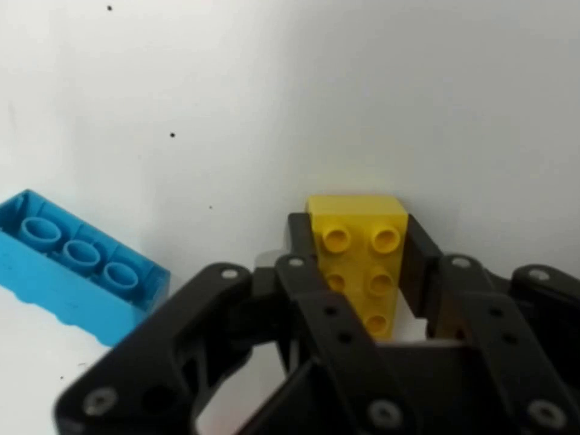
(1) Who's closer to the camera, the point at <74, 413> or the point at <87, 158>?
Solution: the point at <74, 413>
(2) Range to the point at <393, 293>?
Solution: 6.3 inches
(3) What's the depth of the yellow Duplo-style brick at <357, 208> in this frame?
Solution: 6.1 inches
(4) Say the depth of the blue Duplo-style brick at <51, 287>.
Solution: 5.8 inches
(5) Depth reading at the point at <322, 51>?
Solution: 5.9 inches
